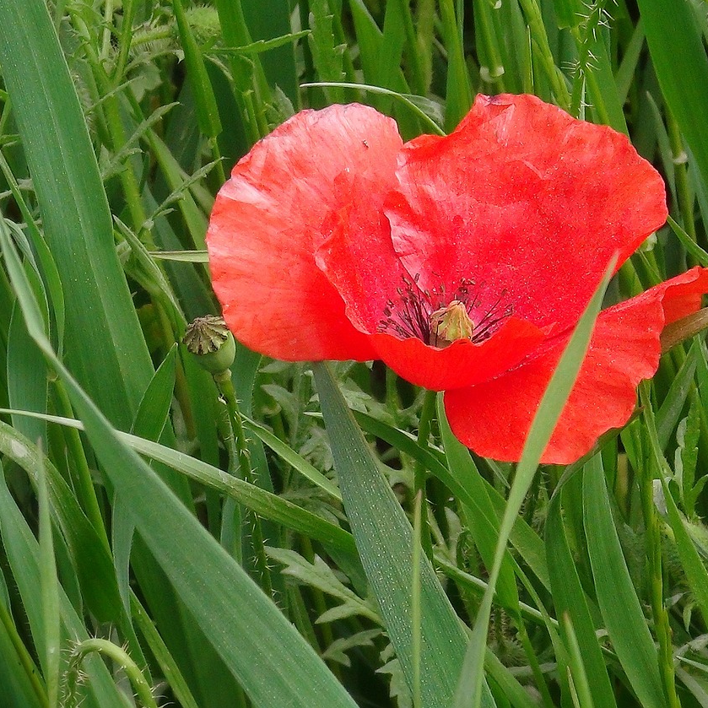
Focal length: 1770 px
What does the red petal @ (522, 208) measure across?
roughly 4.2 centimetres
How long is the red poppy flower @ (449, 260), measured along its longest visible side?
roughly 7.1 centimetres
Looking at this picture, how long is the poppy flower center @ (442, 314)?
roughly 2.0 centimetres
